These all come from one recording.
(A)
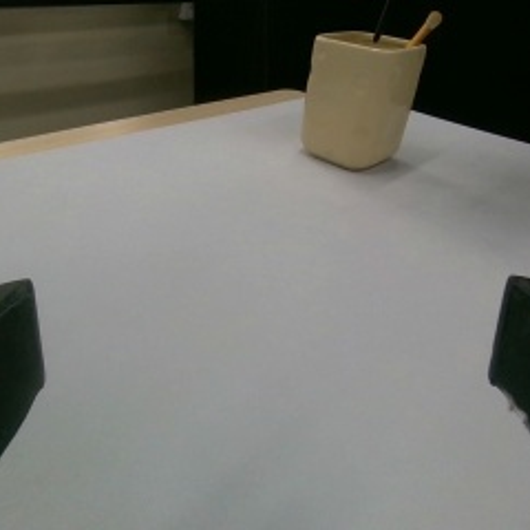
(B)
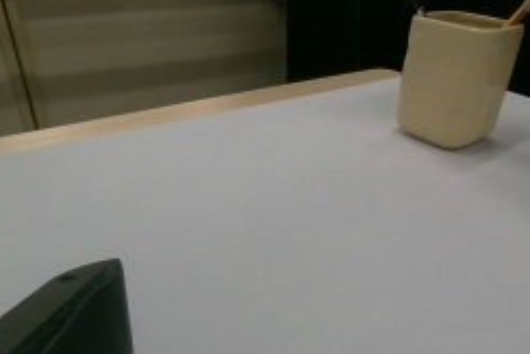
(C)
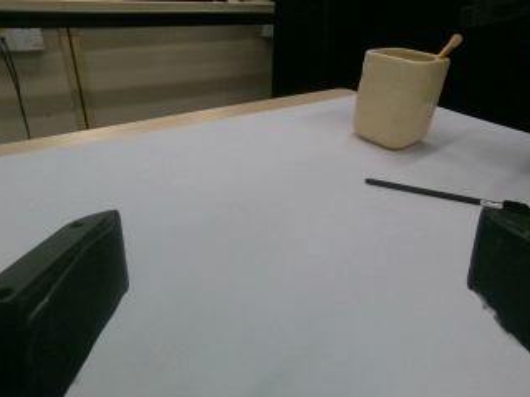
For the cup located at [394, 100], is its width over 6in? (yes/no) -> No
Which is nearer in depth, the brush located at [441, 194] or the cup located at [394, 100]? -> The brush
